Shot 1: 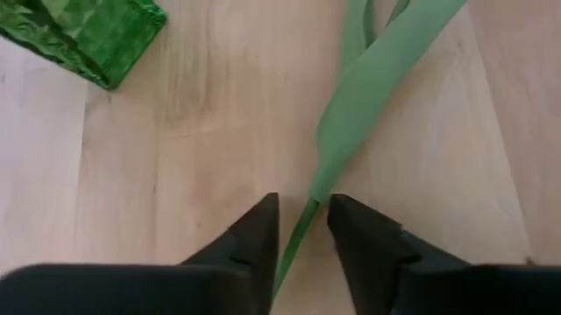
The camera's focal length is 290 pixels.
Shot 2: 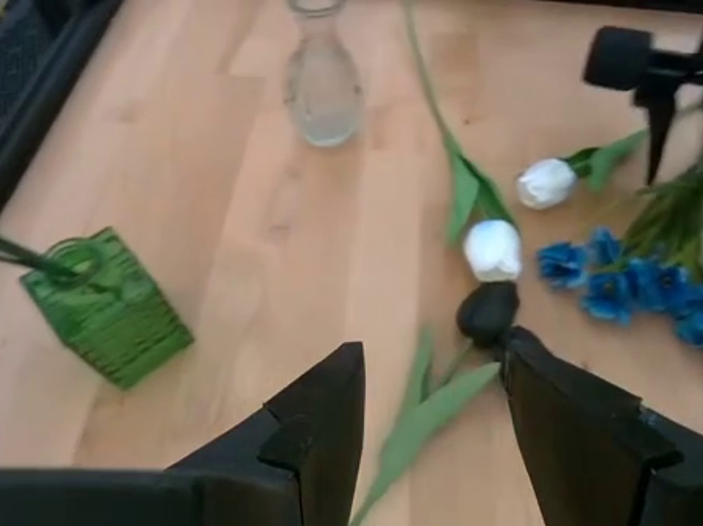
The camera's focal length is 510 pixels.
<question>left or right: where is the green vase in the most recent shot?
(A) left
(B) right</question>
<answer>(A) left</answer>
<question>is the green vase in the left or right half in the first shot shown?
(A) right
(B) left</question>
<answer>(B) left</answer>
